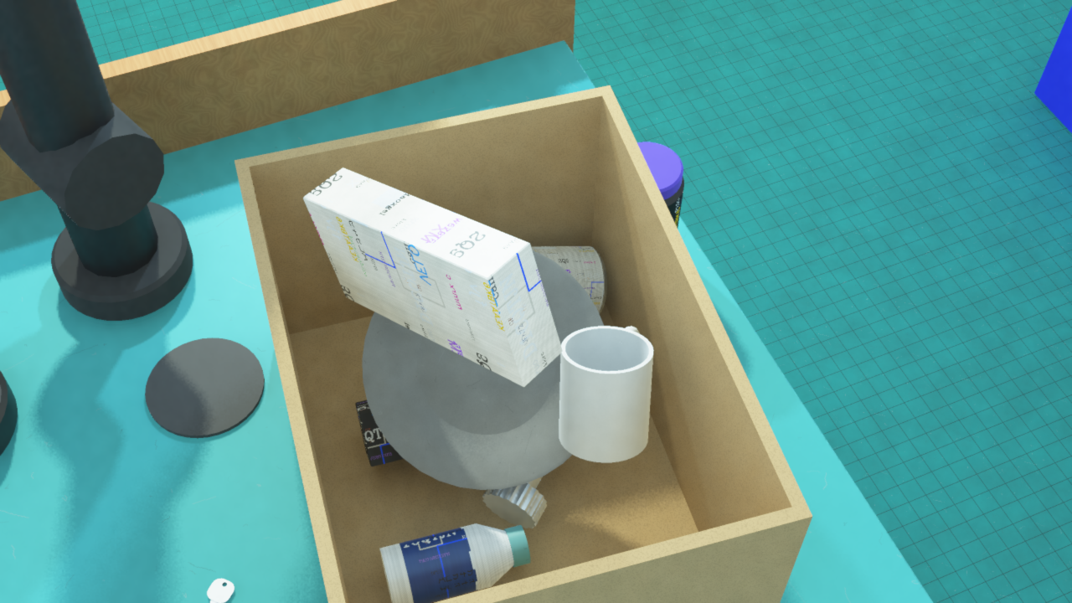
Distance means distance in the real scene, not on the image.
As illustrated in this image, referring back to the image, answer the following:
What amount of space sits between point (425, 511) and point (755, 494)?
0.295m

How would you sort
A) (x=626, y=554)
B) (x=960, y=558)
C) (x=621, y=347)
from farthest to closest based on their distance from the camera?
(x=960, y=558), (x=621, y=347), (x=626, y=554)

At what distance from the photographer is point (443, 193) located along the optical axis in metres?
1.073

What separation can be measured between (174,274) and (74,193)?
153mm

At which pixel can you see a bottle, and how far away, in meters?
(452, 562), 0.978 meters

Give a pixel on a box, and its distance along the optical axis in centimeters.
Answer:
[437, 274], 86.5 centimeters

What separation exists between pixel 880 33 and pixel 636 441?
179.3 centimetres

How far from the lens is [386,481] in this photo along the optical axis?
3.517 ft

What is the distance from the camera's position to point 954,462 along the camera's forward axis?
6.396 ft

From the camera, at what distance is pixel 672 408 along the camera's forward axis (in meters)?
1.042

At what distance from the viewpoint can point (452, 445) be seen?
1012 millimetres

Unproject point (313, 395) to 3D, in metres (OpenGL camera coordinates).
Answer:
(-0.191, -0.081, -1.121)

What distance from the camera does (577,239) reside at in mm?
1173

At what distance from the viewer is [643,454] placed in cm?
109.0

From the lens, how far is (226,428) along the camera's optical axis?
1100mm

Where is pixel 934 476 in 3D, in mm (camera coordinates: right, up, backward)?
(589, -260, -1935)

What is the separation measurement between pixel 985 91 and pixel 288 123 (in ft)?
5.135

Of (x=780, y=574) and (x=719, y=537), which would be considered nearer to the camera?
(x=719, y=537)

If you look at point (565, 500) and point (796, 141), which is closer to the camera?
point (565, 500)
